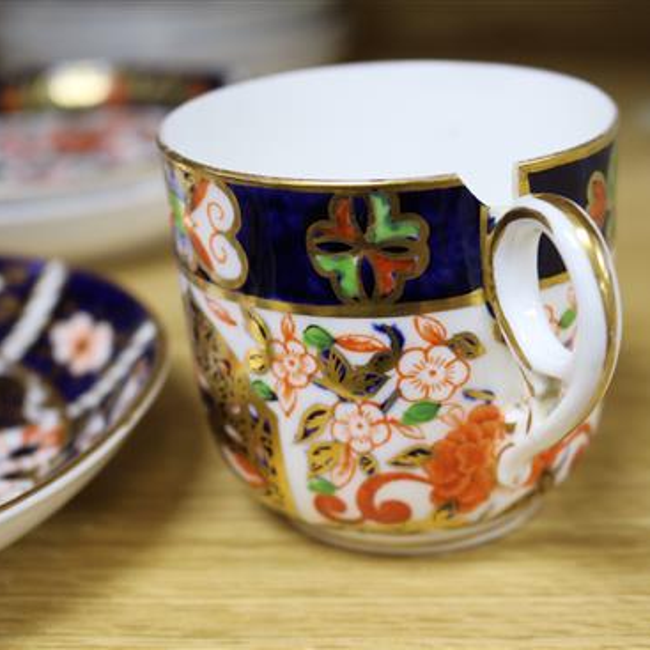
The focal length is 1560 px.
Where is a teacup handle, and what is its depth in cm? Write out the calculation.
Pixel: (533, 319)
Edges: (526, 475), (551, 195)
Size in pixels = sqrt((551 - 526)**2 + (475 - 195)**2) = 281 px
Real size ~ 4.0 cm
Depth = focal length * real size / size in pixels = 1560 * 4.0 / 281 = 22.2 cm
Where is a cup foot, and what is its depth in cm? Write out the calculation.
Pixel: (424, 539)
Edges: (296, 528), (530, 518)
Size in pixels = sqrt((530 - 296)**2 + (528 - 518)**2) = 234 px
Real size ~ 3.9 cm
Depth = focal length * real size / size in pixels = 1560 * 3.9 / 234 = 26.0 cm
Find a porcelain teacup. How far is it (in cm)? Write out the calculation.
Pixel: (397, 289)
Edges: (372, 66), (429, 551)
Size in pixels = sqrt((429 - 372)**2 + (551 - 66)**2) = 488 px
Real size ~ 7.6 cm
Depth = focal length * real size / size in pixels = 1560 * 7.6 / 488 = 24.3 cm
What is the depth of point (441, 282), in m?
0.234
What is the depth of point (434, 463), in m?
0.245
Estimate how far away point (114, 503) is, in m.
0.280
